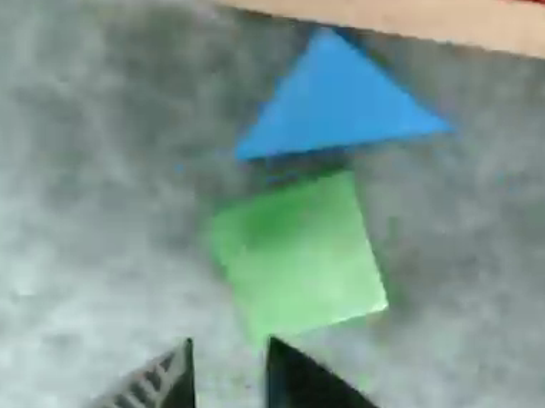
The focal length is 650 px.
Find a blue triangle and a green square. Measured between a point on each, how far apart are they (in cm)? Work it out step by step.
Blue triangle: pixel (338, 99), depth ~ 14.0 cm
Green square: pixel (299, 259), depth ~ 15.1 cm
Gap across the image ~ 3.5 cm
Depth gap = 15.1 - 14.0 = 1.1 cm
Total distance = sqrt(gap across the image**2 + depth gap**2) = sqrt(3.5**2 + 1.1**2) = 3.7 cm
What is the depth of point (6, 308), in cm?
18.0
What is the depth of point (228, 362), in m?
0.176
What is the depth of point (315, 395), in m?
0.116
